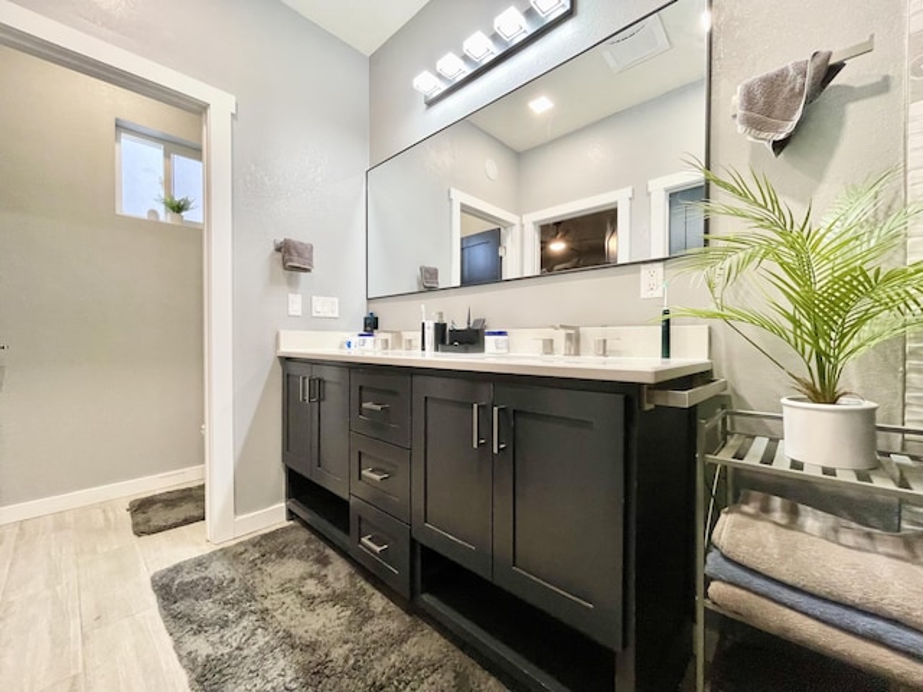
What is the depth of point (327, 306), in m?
2.11
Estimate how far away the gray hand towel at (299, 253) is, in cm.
190.9
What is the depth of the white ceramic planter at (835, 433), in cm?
72.6
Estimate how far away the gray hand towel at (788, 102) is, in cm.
96.4
